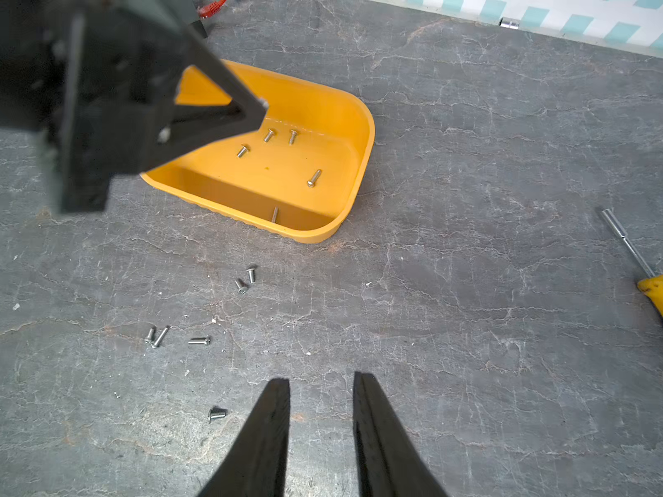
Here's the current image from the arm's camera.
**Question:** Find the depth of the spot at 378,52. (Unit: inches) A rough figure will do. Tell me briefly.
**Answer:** In camera coordinates, the spot at 378,52 has a depth of 16 in.

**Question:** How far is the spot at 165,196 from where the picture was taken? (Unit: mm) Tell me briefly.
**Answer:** The estimated depth of the spot at 165,196 from the camera is 349 mm.

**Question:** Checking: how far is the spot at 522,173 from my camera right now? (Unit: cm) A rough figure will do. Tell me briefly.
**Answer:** Seen from the camera, the spot at 522,173 lies at a depth of 35 cm.

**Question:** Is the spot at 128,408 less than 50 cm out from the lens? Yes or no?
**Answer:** Yes.

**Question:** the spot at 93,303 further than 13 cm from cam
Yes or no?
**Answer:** Yes.

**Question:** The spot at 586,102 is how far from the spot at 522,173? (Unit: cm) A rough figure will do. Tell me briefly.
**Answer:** The spot at 522,173 and the spot at 586,102 sit about 14 cm from each other.

